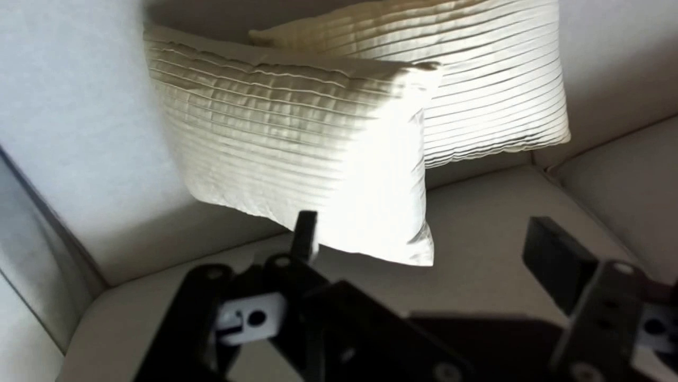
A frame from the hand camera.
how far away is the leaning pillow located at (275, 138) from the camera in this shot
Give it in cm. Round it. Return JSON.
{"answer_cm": 43}
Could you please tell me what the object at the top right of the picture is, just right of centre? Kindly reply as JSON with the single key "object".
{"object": "pillow"}
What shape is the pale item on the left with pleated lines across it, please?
Roughly rectangular
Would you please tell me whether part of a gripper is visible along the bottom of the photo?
Yes, dark gripper parts are visible along the bottom of the photo.
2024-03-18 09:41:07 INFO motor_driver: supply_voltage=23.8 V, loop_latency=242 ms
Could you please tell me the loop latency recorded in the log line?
The recorded loop latency is 242 ms.
